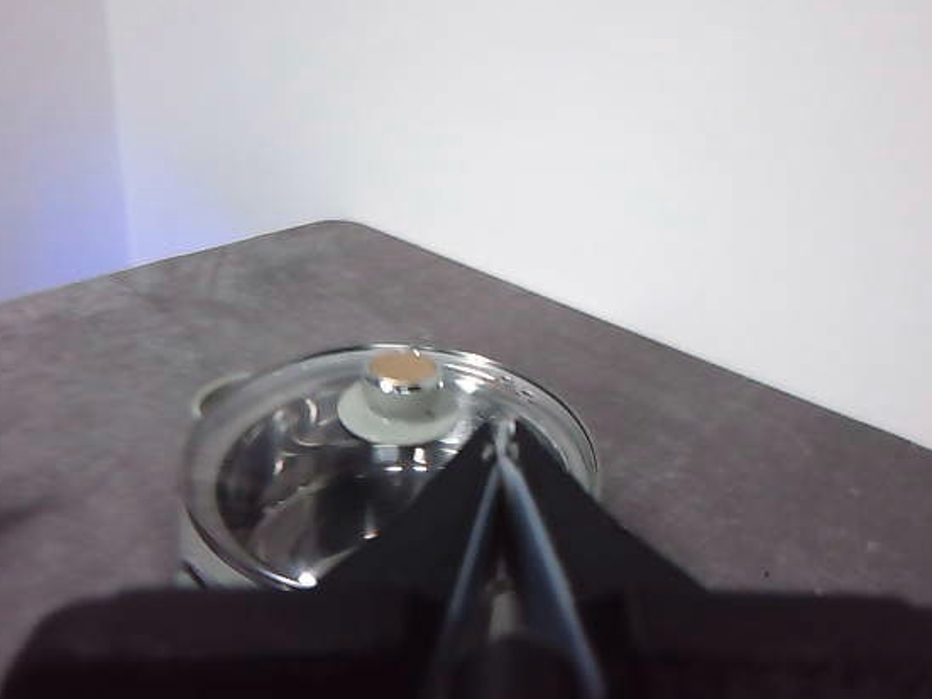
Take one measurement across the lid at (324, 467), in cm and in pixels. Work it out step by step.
Real span ≈ 24.2 cm
Opposite edges: (181, 504), (565, 406)
Span in the image = √((565 − 181)² + (504 − 406)²) = 396 px
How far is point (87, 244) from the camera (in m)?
1.39
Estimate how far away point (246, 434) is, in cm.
48.3
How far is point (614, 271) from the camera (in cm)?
92.3
